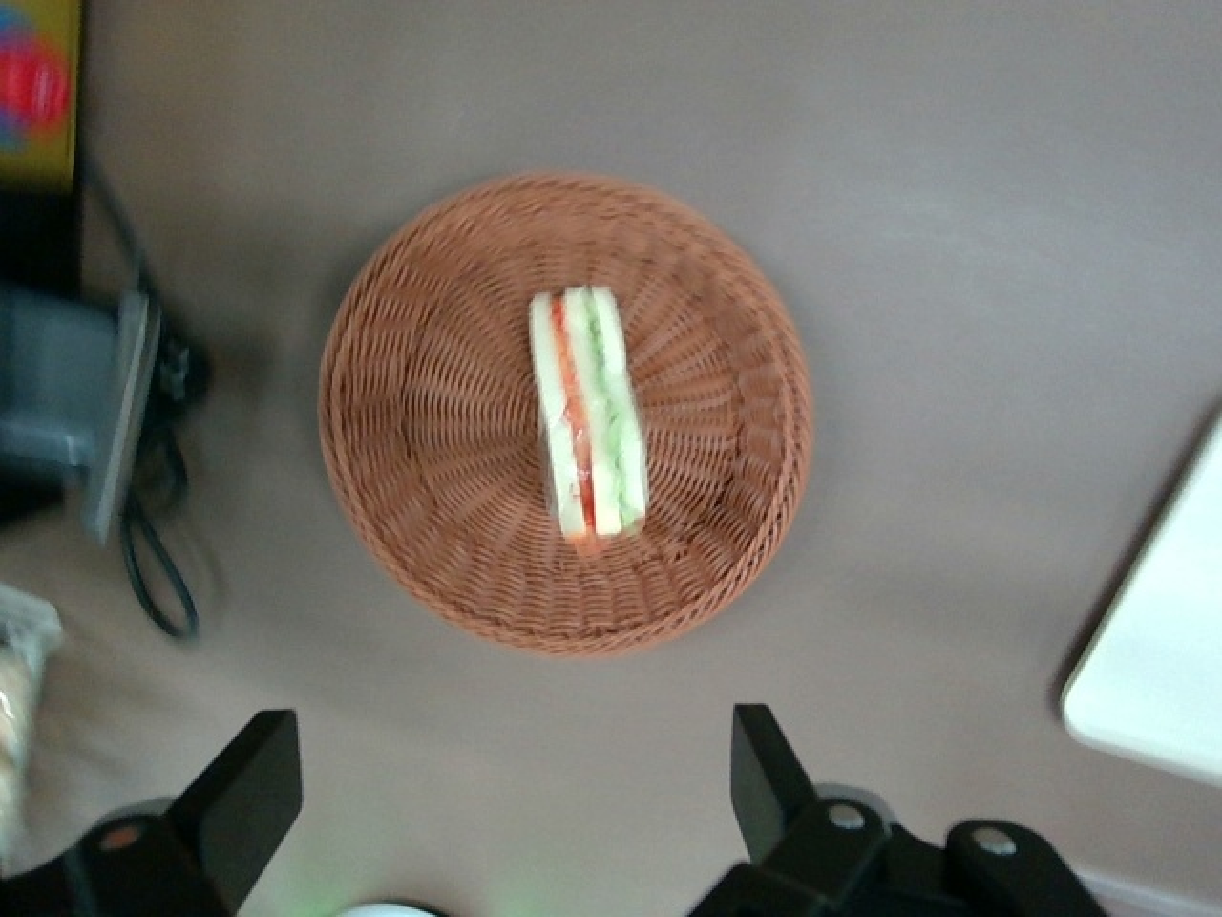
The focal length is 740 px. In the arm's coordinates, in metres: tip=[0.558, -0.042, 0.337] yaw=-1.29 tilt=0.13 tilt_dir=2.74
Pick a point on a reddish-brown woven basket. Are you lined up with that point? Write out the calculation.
Reddish-brown woven basket: at (432, 516)
Going straight down, the gripper lands at: (627, 449)
Gap right in the image ~ -0.137 m
Gap up in the image ~ -0.069 m
Image right, in the arm's axes = (cos(yaw), sin(yaw)) = (cos(-1.29), sin(-1.29)) = (0.277, -0.961)
Image up, in the arm's axes = (-sin(yaw), cos(yaw)) = (0.961, 0.277)
Move = gap right * image right + gap up * image up = -0.137 * (0.277, -0.961) + (-0.069) * (0.961, 0.277) = (-0.104, 0.113) m
New position = tip + move = (0.558, -0.042) + (-0.104, 0.113) = (0.454, 0.071) m
Distance to move = sqrt((-0.104)**2 + 0.113**2) = 0.154 m
Lined up (within 0.02 m)? 0.154 >= 0.02, so no
